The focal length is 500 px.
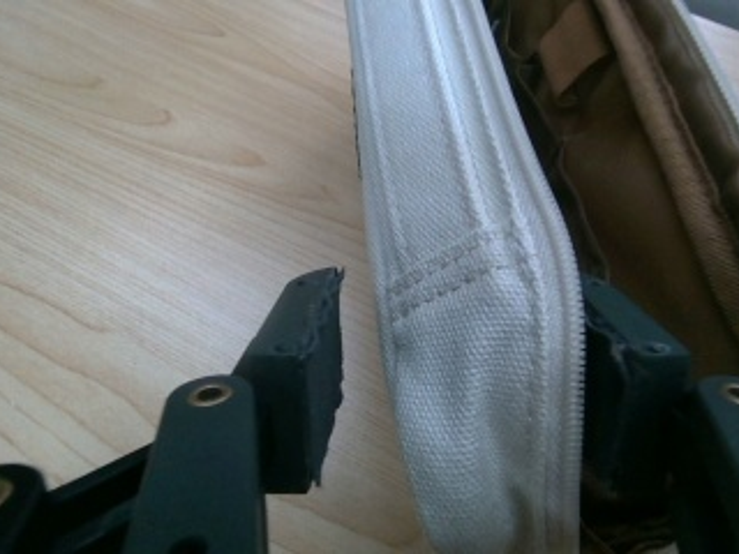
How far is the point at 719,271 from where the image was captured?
0.100 meters

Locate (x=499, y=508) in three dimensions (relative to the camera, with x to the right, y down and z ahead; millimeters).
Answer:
(22, 38, 81)

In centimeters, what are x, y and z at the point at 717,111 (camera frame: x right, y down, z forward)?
(7.0, -3.3, 9.6)

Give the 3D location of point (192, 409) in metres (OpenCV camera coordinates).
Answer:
(-0.022, 0.017, 0.066)

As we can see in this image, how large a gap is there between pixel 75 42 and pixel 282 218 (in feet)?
0.497

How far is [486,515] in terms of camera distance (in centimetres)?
8.2

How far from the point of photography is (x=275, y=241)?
0.683 ft

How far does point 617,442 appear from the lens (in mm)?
69

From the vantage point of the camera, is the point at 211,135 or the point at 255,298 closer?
the point at 255,298

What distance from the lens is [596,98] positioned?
0.454ft

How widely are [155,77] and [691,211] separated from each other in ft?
0.793

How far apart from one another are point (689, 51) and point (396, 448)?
0.141m

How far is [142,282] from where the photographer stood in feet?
0.644

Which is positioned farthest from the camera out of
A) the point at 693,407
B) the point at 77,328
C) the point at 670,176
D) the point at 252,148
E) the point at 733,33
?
the point at 733,33

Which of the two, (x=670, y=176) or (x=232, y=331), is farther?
(x=232, y=331)

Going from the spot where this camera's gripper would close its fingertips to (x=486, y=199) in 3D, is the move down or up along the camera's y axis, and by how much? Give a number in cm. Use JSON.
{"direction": "up", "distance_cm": 2.0}

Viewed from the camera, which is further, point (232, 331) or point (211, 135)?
point (211, 135)

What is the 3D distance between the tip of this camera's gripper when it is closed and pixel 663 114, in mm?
69

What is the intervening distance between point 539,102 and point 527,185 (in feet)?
0.309

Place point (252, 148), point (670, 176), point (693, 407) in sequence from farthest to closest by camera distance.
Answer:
point (252, 148) > point (670, 176) > point (693, 407)

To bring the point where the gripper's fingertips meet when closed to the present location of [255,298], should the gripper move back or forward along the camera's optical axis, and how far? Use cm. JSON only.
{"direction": "forward", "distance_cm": 8.3}

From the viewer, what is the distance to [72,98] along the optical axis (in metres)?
0.241

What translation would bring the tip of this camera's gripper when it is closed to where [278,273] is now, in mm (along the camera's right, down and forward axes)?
(-52, -8, 89)

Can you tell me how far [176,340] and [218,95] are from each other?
0.126 meters

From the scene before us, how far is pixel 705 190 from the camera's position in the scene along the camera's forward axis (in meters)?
0.103

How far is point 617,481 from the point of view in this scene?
7.0cm
